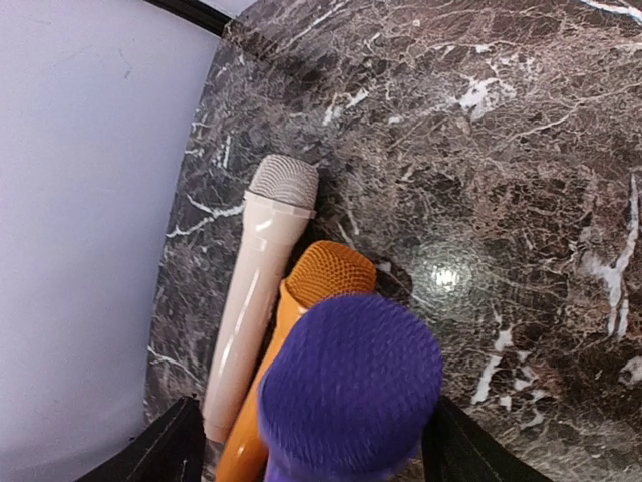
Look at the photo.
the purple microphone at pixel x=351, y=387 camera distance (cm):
8.4
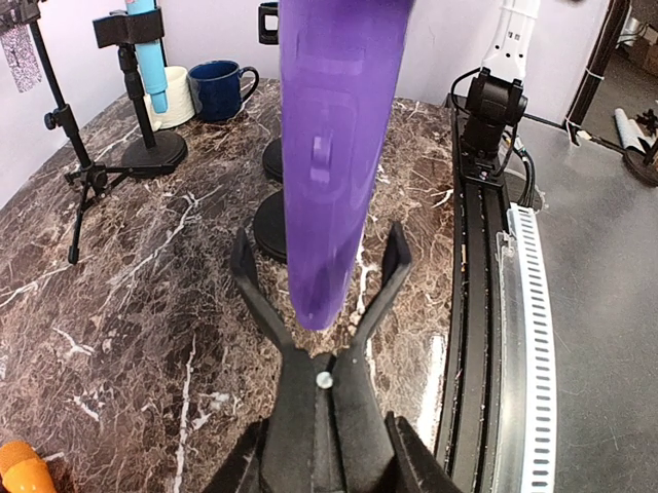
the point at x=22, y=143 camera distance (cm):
46.4
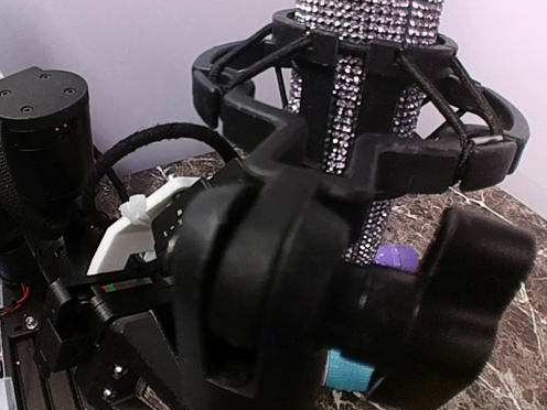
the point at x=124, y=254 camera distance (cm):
16.7
